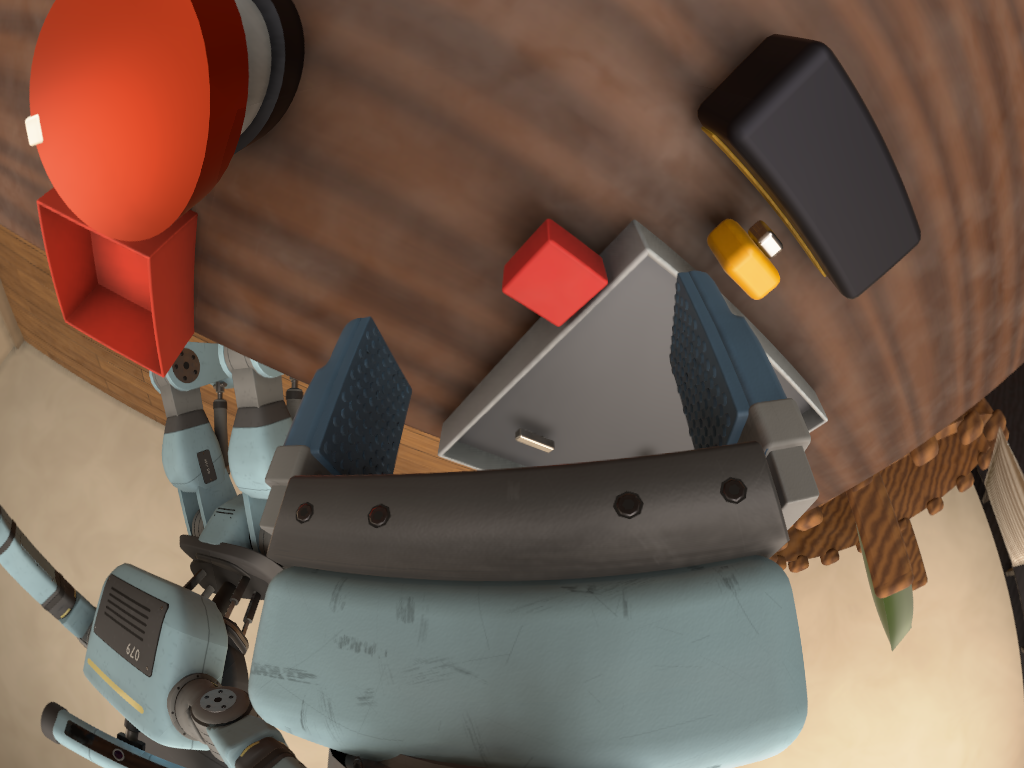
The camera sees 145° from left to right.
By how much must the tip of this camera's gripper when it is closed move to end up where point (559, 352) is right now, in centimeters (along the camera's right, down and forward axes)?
(2.7, -0.6, 13.9)

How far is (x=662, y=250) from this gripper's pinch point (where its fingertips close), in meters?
0.118

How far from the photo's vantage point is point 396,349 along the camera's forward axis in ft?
0.963

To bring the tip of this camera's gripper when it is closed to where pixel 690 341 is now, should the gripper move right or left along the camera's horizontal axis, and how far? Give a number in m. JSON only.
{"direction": "right", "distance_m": 0.045}

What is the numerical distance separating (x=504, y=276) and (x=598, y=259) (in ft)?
0.169

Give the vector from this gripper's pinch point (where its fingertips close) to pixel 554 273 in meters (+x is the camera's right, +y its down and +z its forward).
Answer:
(0.016, -0.039, 0.065)

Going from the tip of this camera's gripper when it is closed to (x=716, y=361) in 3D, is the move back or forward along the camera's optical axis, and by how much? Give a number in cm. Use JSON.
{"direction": "back", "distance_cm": 4.6}

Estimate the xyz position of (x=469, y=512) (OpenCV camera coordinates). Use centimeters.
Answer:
(-0.7, 2.1, 6.5)

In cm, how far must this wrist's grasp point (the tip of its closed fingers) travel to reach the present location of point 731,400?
7.0

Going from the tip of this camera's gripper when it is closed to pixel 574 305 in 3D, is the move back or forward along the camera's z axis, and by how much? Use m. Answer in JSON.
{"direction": "forward", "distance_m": 0.079}

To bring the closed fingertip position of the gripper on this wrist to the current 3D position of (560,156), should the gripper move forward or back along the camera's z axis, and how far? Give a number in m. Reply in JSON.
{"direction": "forward", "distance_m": 0.054}

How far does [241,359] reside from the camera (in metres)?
0.708

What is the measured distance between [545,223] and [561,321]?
5.4 centimetres

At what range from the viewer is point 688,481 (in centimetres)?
6.0

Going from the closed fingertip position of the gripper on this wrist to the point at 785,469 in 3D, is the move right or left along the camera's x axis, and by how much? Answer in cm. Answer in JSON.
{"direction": "right", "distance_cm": 4.7}

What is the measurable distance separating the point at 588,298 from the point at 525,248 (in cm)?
4.2

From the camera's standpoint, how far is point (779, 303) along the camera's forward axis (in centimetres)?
24.1

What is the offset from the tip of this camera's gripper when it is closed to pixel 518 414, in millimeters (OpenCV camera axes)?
(0, 39, 192)

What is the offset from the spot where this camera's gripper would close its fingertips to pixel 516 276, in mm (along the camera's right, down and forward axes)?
(-3, -38, 68)

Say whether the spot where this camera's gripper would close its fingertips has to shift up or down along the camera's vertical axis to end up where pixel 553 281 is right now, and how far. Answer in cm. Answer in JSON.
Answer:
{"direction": "up", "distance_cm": 3.6}
